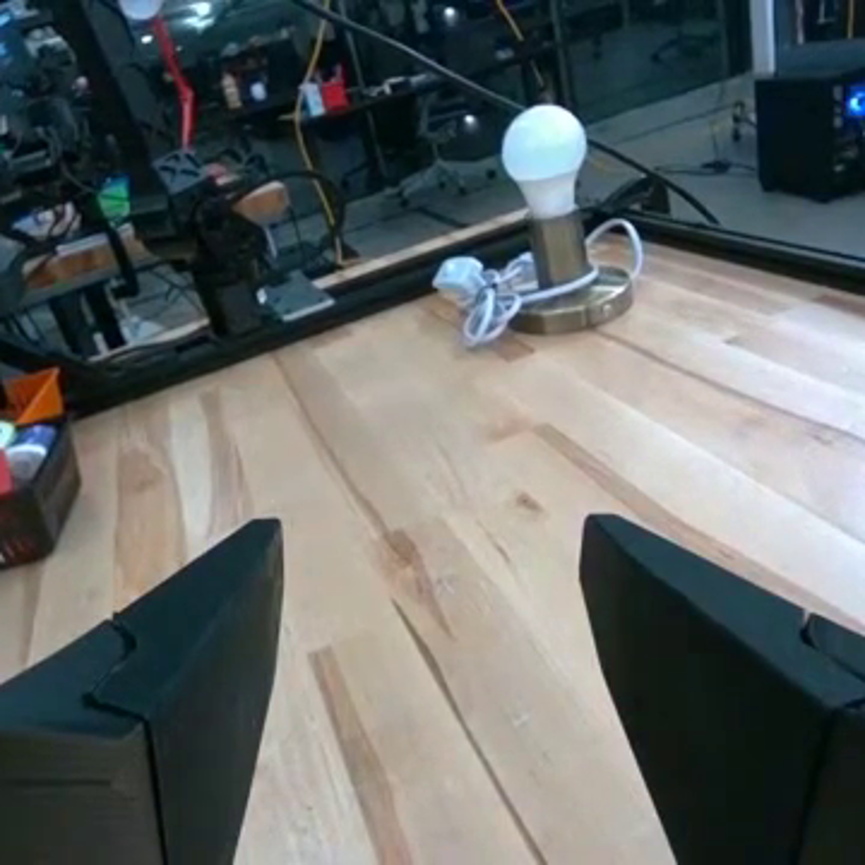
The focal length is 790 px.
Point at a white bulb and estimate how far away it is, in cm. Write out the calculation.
Position in the image: (549, 140)
Edge pixels: (544, 106), (544, 217)
Apparent size = 217 - 106 = 111 px
Physical size ≈ 8.0 cm
Depth = focal length * physical size / apparent size = 790 * 8.0 / 111 = 56.9 cm
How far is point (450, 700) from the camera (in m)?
0.294
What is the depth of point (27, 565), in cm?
47.4
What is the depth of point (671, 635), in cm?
8.1
